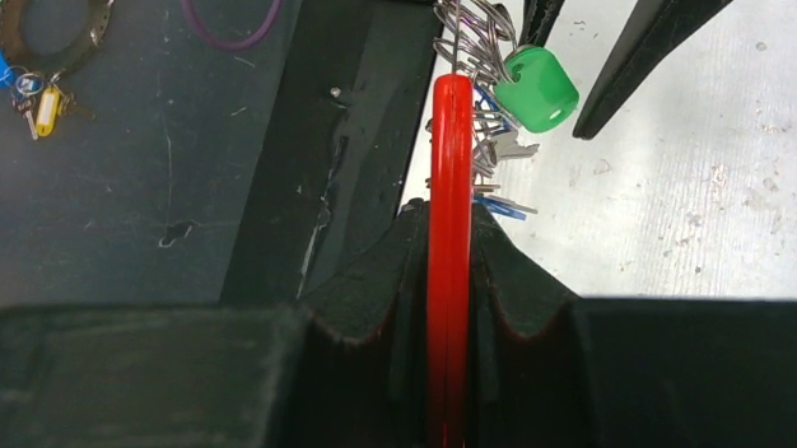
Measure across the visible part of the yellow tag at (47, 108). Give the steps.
Physical size ~ 5.0 cm
Endpoints: (41, 136), (53, 87)
Apparent size = sqrt((53 - 41)**2 + (136 - 87)**2) = 50 px
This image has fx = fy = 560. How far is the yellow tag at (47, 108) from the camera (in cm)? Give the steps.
Depth = focal length * physical size / apparent size = 560 * 5.0 / 50 = 56.0 cm
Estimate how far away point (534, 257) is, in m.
0.407
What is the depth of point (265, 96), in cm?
48.7
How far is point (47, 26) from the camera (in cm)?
56.4
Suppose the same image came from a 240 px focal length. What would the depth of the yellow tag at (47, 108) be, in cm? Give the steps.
Depth = focal length * physical size / apparent size = 240 * 5.0 / 50 = 24.0 cm
